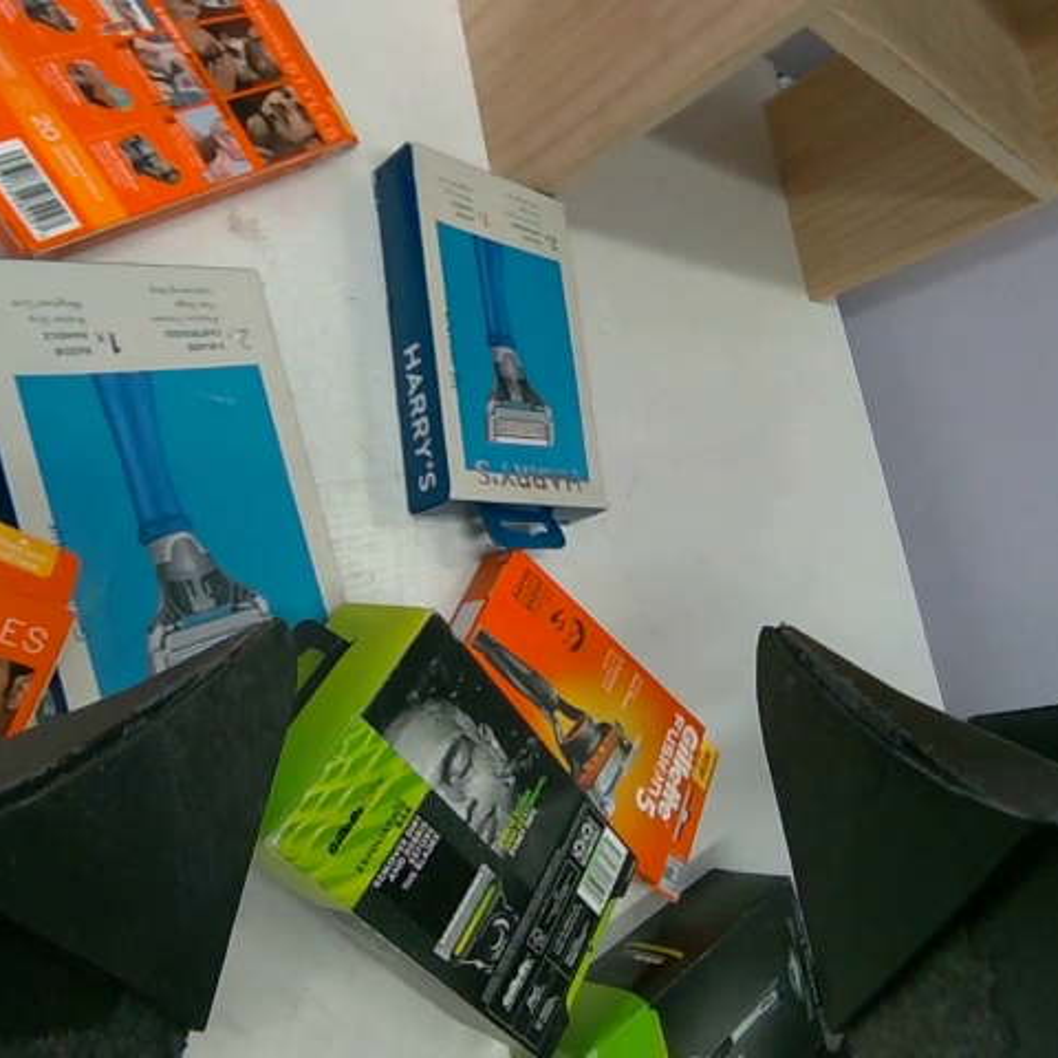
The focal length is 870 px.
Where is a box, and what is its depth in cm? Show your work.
Location: (422, 816)
Edges: (355, 930), (521, 721)
Apparent span = √((521 - 355)² + (930 - 721)²) = 267 px
True span ≈ 9.6 cm
Distance from the camera = focal length × true span / apparent span = 870 × 9.6 / 267 = 31.3 cm
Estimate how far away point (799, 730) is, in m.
0.124
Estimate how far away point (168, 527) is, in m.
0.310
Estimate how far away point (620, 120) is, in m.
0.459
